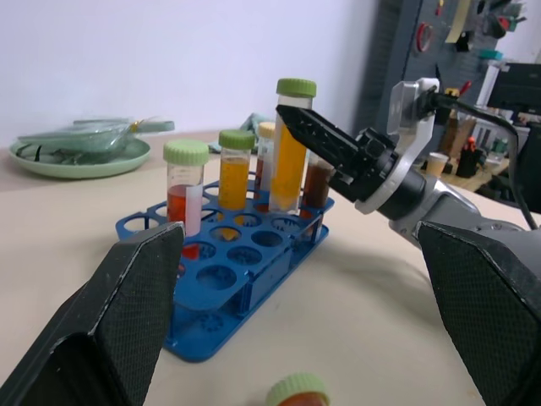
Input: what depth is pixel (232,282) at
Tell me briefly.
Output: 24.1 cm.
Input: Tell me the distance between pixel (232,282) and pixel (418,208). Tell me briefly.
Output: Around 16.9 cm, point to point.
Input: I'd like to know the distance between pixel (260,134) and pixel (311,346). Tell me briefly.
Output: approx 22.2 cm
Input: Distance of pixel (290,304) from the lens? Tell me briefly.
Output: Somewhere near 28.0 cm.
Input: How far into the scene is pixel (311,346), counting from the camera? Answer in a sentence.
Output: The camera is 24.0 cm from pixel (311,346).
Input: From where this photo was taken, how far away is pixel (327,155)? Answer in a sentence.
Output: The camera is 28.3 cm from pixel (327,155).
